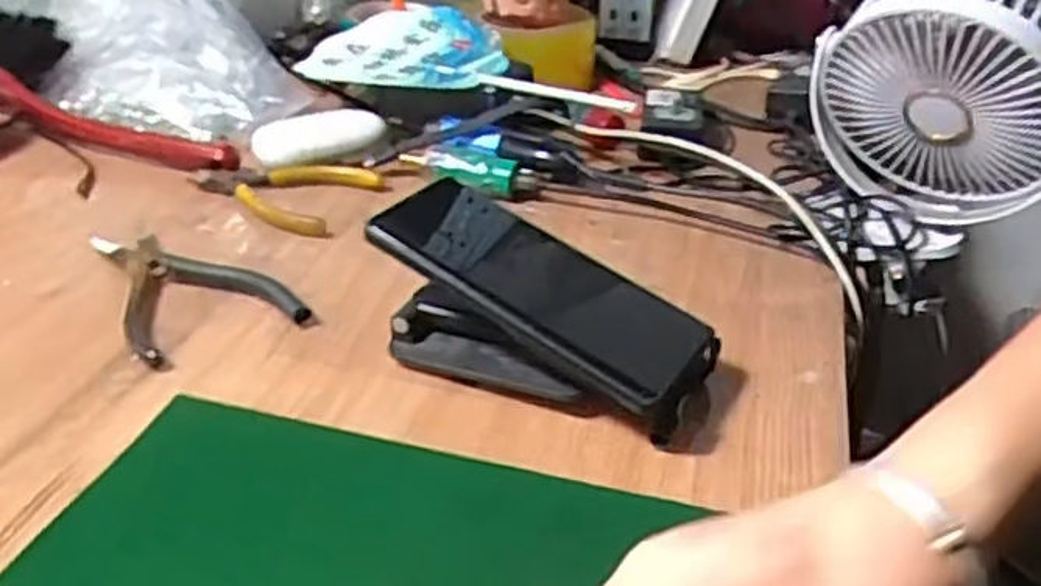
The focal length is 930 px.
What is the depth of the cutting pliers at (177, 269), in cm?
51.3
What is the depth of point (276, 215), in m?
0.598
